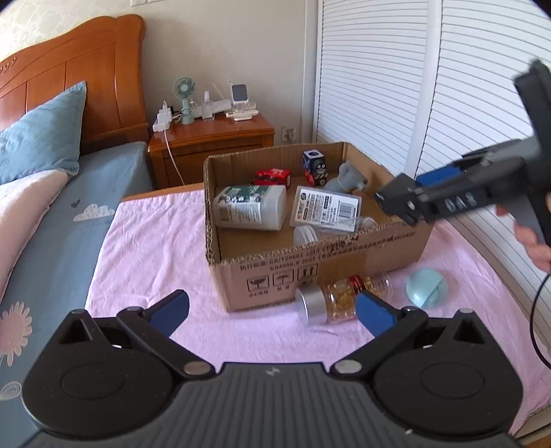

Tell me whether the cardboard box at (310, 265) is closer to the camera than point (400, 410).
no
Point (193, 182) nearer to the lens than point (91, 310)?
no
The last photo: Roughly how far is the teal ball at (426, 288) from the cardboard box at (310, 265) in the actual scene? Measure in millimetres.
142 mm
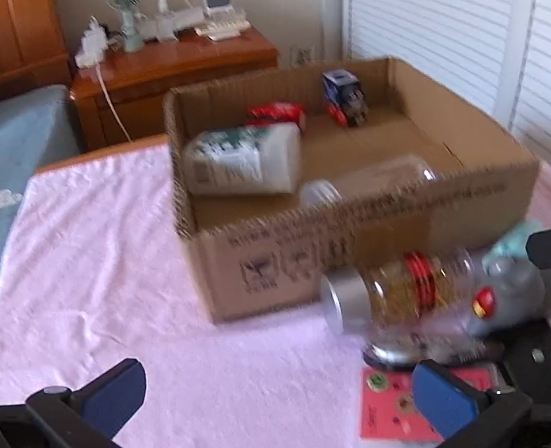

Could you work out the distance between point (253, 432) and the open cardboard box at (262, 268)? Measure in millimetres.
94 mm
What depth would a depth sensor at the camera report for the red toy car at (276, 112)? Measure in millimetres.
409 mm
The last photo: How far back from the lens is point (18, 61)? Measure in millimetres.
893 mm
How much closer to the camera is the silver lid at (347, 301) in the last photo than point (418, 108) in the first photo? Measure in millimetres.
319 mm
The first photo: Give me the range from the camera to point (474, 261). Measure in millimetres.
288 mm
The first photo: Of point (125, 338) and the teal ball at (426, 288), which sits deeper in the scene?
the teal ball at (426, 288)
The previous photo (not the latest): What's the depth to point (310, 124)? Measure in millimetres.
1307 mm
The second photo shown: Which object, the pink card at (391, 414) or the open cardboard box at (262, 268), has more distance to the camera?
the open cardboard box
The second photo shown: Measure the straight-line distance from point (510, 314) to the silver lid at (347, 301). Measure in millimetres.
99 mm
